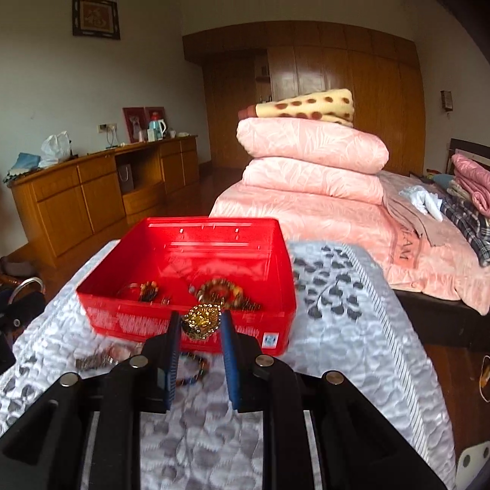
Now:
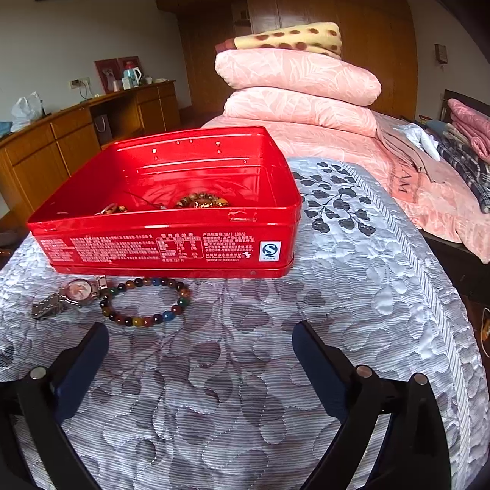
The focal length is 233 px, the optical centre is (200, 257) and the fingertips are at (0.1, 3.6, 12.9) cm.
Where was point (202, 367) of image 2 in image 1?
[215, 418]
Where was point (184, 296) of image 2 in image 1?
[204, 368]
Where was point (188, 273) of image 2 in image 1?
[207, 349]
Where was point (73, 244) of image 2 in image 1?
[117, 317]
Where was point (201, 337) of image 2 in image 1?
[215, 397]
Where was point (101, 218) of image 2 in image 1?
[145, 306]
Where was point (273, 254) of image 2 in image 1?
[273, 342]
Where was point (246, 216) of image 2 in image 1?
[255, 317]
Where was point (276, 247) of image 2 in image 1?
[275, 337]
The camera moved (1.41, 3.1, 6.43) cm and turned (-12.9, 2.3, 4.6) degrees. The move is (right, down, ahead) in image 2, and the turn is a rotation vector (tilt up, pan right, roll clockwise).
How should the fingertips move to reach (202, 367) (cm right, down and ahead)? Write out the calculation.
Match in image 1: (215, 418)
Lens distortion: too large to triangulate
Estimated depth ≈ 14.0 cm
Right of the camera ≈ 0.1 cm
Down from the camera ≈ 7.2 cm
Offset = (right, down, depth) - fingertips = (0.1, 7.2, 14.0) - (0.1, 3.6, 12.9) = (0.0, 3.6, 1.1) cm
Would closing now pinch that exact spot? no
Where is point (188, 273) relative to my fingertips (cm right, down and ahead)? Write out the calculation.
Match in image 1: (207, 349)
Lens distortion: too large to triangulate
Estimated depth ≈ 19.2 cm
Right of the camera = (x - centre x) × depth / focal length = (188 - 200) × 19.2 / 233 = -1.0 cm
Down from the camera = (y - centre y) × depth / focal length = (273 - 257) × 19.2 / 233 = 1.3 cm
Offset = (right, down, depth) - fingertips = (-1.0, 1.3, 19.2) - (0.1, 3.6, 12.9) = (-1.1, -2.3, 6.3) cm
Would closing now pinch that exact spot? no
